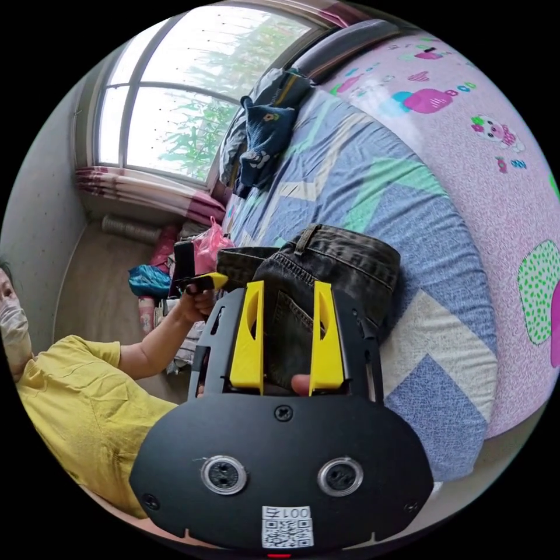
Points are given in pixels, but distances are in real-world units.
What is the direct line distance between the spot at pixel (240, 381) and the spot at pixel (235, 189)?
110.1 cm

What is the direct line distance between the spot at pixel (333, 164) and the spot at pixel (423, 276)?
31.6 cm

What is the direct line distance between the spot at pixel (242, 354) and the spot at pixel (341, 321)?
5.4 cm

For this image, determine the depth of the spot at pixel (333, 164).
30.8 cm

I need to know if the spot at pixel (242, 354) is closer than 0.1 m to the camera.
Yes

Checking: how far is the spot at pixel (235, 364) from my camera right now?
6.6 cm

